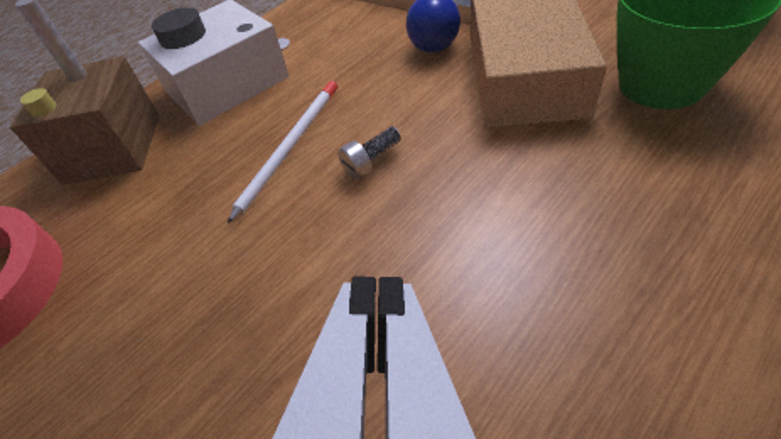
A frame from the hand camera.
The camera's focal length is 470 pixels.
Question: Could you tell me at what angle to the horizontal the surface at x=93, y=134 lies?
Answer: About 90°.

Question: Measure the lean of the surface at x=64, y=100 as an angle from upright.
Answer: About 89°.

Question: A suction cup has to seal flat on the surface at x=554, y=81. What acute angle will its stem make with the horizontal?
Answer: About 0°.

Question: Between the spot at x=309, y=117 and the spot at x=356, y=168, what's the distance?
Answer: About 0.079 meters.

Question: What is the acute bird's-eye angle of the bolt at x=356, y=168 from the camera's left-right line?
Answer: About 40°.

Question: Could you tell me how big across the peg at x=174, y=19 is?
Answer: About 0.037 meters.

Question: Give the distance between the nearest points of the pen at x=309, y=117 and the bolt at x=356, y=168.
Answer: About 0.043 meters.

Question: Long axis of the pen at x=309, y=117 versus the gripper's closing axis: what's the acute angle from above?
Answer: About 67°.

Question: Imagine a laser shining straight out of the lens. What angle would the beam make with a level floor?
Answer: About 48°.

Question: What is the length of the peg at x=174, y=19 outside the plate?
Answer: About 0.014 meters.

